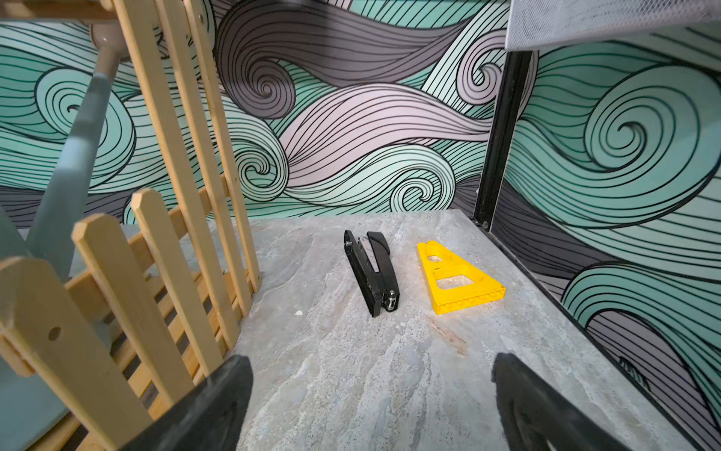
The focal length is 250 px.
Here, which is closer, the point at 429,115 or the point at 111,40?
the point at 111,40

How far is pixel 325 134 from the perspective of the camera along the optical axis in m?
0.49

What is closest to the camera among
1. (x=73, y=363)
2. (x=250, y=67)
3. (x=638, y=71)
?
(x=73, y=363)

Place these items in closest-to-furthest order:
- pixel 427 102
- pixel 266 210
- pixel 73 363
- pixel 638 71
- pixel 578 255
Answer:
pixel 73 363 < pixel 638 71 < pixel 578 255 < pixel 427 102 < pixel 266 210

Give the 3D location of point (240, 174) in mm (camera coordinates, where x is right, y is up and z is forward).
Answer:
(-249, 89, 497)

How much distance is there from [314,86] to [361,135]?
0.377ft

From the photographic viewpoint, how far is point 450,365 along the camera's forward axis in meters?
0.24

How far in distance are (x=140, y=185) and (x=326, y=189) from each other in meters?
0.36

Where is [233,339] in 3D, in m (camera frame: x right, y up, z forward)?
(-0.131, -0.106, 0.247)

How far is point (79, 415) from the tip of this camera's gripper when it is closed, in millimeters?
133

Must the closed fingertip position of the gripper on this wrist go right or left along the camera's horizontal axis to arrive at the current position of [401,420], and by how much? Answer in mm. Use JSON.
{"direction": "right", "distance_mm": 26}

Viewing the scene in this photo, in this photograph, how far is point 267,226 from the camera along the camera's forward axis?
456mm

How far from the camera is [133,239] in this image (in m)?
0.15

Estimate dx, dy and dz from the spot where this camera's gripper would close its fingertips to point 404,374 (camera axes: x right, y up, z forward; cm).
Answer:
(3.3, -7.8, 13.6)

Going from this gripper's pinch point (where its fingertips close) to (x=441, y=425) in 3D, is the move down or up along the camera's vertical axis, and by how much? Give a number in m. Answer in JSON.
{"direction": "down", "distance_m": 0.096}

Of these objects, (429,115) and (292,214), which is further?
(292,214)

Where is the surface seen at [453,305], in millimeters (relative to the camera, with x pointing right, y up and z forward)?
(100, -89, 293)

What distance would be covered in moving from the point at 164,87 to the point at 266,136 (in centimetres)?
32.4

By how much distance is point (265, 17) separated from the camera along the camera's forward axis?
0.41 meters

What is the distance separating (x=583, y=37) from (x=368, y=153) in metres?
0.34

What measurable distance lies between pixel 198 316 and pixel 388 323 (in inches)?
7.04

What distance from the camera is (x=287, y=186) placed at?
0.52 metres

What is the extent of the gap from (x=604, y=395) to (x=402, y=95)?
46.4 centimetres

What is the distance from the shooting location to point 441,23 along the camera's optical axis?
0.43 m

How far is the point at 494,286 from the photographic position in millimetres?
312

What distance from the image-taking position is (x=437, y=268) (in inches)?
13.49

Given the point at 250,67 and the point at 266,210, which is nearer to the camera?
the point at 250,67
